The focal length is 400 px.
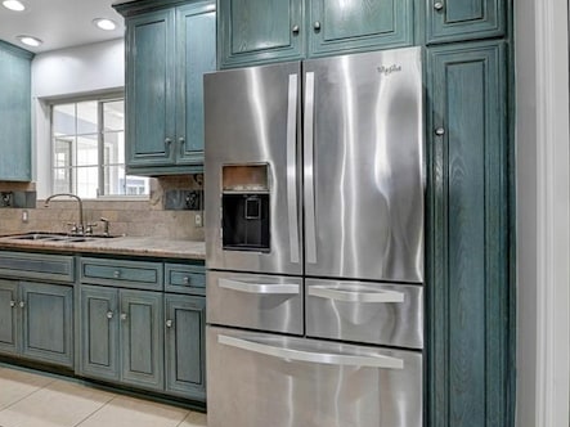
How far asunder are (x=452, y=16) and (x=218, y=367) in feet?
6.06

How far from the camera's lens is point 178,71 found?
2.60 metres

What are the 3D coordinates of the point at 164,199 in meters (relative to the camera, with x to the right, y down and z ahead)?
(-0.94, -0.10, 3.03)

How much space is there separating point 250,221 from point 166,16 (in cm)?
170

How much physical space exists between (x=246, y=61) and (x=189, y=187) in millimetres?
1202

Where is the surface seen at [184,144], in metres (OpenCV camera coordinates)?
(-0.66, -0.45, 2.59)

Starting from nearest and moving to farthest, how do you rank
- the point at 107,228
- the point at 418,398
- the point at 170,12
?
the point at 418,398
the point at 170,12
the point at 107,228

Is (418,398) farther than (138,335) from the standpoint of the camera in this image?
No

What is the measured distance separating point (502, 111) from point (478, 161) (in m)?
0.22

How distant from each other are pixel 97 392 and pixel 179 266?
3.52ft

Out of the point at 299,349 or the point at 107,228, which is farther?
the point at 107,228

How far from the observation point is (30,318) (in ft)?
8.38

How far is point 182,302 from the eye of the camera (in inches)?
85.3

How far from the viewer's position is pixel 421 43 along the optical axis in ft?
5.93

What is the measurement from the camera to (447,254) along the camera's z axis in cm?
176

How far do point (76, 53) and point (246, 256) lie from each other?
2.76 metres

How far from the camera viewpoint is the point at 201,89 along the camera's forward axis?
2.54 m

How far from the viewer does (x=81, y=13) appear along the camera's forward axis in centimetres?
283

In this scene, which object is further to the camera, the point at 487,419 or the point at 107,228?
the point at 107,228

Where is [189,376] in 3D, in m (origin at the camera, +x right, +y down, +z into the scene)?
(-0.53, 0.91, 2.14)

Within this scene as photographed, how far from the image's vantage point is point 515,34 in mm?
1700

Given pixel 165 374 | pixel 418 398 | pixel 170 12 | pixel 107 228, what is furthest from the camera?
pixel 107 228

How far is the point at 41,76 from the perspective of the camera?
347 cm
